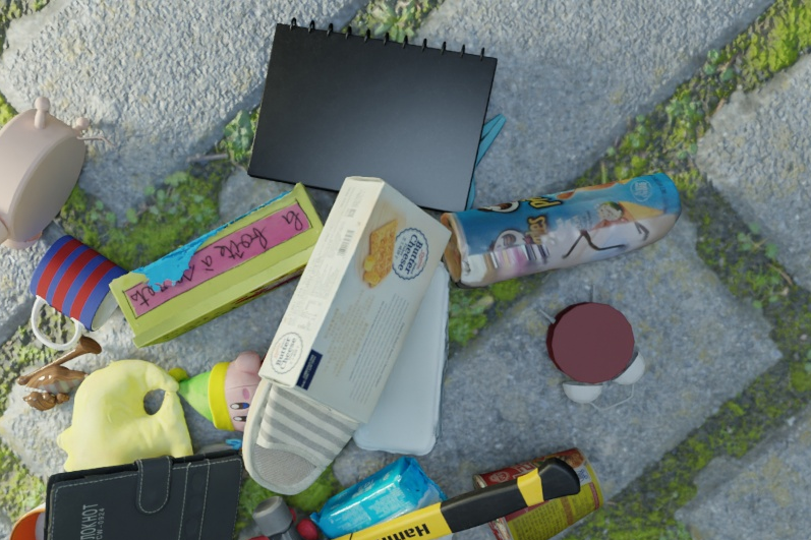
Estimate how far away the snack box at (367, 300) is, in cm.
87.7
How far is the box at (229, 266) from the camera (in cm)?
95.4
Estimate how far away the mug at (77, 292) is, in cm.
98.3
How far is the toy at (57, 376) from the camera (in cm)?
101.9
